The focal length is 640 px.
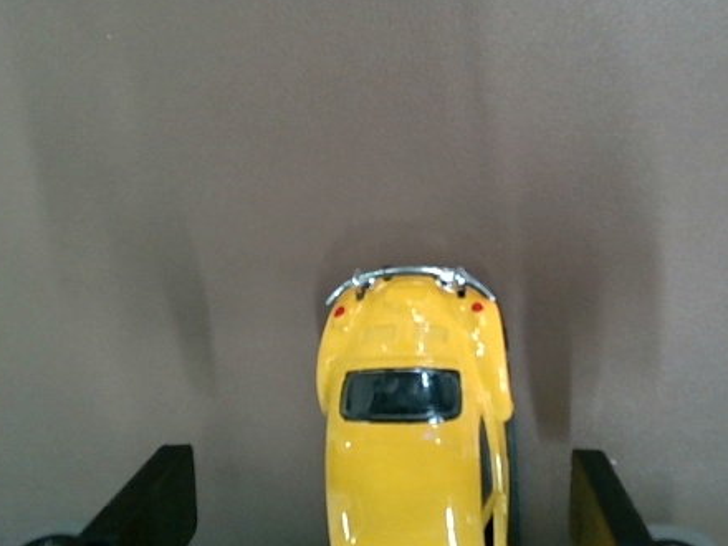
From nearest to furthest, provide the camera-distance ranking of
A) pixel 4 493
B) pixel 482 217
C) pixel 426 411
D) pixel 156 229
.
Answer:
pixel 426 411
pixel 482 217
pixel 156 229
pixel 4 493

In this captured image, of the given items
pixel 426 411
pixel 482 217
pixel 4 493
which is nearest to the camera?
pixel 426 411

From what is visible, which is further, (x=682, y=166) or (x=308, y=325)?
(x=308, y=325)

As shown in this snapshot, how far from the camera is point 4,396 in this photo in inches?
7.68

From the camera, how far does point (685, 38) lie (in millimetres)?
132

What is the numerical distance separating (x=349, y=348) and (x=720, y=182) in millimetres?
92

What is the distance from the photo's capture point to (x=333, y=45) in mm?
150

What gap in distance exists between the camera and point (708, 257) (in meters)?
0.14

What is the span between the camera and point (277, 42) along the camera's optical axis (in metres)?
0.15

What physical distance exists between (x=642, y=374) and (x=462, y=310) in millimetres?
49

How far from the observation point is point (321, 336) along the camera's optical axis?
169mm

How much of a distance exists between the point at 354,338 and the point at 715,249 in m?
0.09

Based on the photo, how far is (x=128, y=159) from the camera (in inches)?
6.66

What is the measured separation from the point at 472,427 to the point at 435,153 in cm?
6.3

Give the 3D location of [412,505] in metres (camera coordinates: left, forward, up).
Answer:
(-0.010, 0.132, -0.047)

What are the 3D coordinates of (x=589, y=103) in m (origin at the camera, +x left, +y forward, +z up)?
(-0.052, 0.140, 0.039)

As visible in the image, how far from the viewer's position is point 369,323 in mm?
143

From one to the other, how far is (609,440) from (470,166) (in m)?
0.08

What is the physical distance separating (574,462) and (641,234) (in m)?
0.05

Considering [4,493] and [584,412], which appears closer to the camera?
[584,412]

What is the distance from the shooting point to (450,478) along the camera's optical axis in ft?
0.43

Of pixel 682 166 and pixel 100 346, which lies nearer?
pixel 682 166

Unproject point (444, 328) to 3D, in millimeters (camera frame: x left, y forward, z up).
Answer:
(-18, 139, -12)
